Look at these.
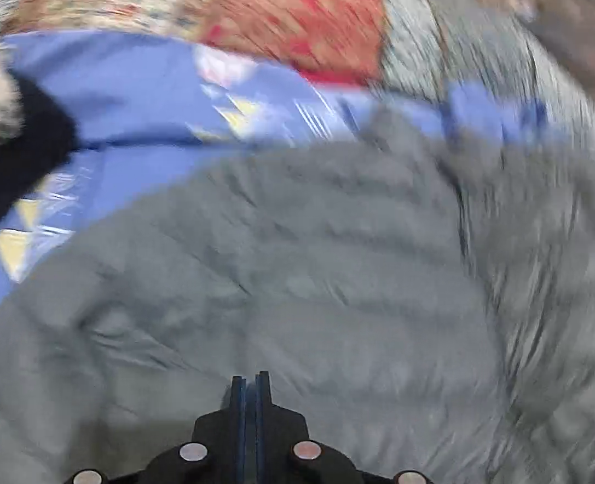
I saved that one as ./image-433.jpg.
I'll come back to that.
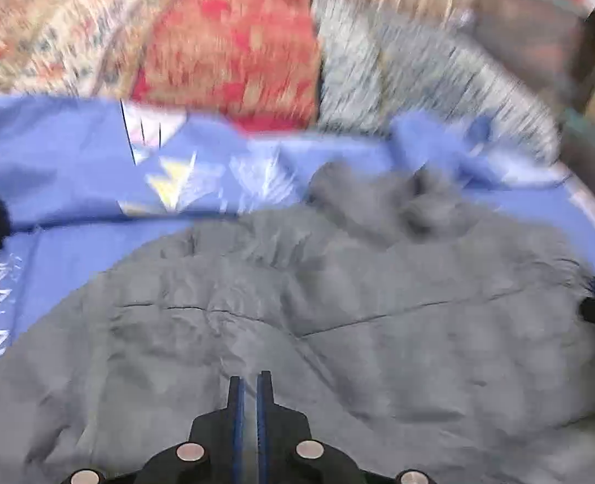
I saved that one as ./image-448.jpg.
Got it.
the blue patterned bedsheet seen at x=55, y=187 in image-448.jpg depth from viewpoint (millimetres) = 269
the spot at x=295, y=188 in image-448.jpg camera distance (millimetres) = 341
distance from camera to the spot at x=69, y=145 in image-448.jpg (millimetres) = 296
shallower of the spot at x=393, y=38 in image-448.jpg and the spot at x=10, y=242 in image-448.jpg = spot at x=10, y=242 in image-448.jpg
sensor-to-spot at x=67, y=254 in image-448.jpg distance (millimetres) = 240
